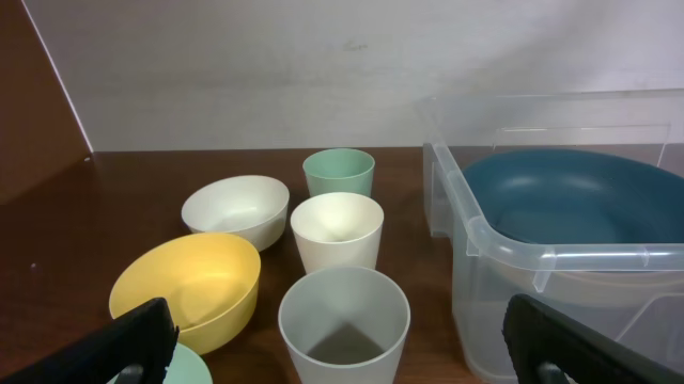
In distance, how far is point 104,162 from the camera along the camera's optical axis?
2.088 feet

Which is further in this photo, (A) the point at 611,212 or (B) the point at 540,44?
(B) the point at 540,44

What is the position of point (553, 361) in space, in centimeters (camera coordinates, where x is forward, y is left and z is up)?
(7.6, -4.6, -3.7)

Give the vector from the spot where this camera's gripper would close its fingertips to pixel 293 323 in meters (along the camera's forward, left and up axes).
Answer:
(0.125, 0.031, -0.050)

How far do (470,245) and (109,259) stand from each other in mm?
395

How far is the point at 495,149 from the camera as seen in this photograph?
413 millimetres

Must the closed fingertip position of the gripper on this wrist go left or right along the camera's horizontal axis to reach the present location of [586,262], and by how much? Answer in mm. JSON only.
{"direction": "right", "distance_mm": 118}

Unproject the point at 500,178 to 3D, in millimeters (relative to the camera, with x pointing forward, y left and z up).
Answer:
(400, -181, 17)

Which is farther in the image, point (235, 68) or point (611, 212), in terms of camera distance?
point (235, 68)

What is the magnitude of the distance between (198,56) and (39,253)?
36.7cm

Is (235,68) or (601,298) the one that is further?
(235,68)

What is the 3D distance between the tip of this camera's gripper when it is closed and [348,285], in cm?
15.2

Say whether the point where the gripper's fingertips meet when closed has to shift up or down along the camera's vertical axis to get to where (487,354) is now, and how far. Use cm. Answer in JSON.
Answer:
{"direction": "down", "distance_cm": 8.0}

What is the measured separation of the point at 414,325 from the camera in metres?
0.296

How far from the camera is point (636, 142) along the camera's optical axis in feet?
1.303

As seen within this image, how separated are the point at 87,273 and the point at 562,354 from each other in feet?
1.469

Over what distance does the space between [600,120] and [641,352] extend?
10.63 inches

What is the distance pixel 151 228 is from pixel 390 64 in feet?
1.402

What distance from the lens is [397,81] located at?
573 mm

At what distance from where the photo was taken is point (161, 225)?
1.465 ft

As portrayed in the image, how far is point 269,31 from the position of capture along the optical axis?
0.552m

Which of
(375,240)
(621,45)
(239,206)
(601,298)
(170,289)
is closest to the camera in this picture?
(601,298)

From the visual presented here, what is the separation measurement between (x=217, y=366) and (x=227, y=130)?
1.509 ft

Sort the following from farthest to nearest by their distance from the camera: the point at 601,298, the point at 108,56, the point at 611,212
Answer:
the point at 108,56
the point at 611,212
the point at 601,298

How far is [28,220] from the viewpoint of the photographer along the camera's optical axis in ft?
1.562

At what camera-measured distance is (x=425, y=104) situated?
385 mm

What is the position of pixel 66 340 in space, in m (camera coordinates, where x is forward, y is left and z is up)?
(0.297, 0.240, -0.128)
